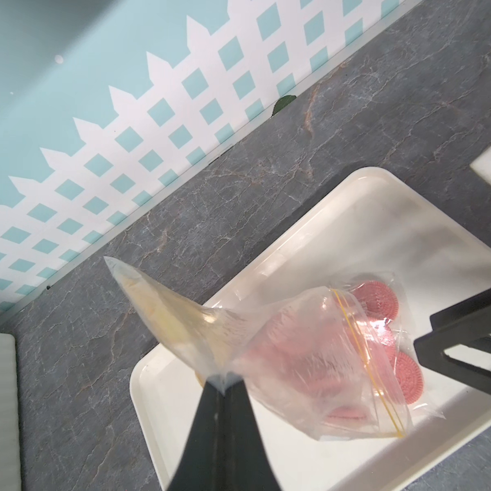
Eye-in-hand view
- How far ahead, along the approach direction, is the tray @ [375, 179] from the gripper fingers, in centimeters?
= 24.6
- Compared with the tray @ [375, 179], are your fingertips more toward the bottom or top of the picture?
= bottom
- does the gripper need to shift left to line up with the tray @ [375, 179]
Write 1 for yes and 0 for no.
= 0
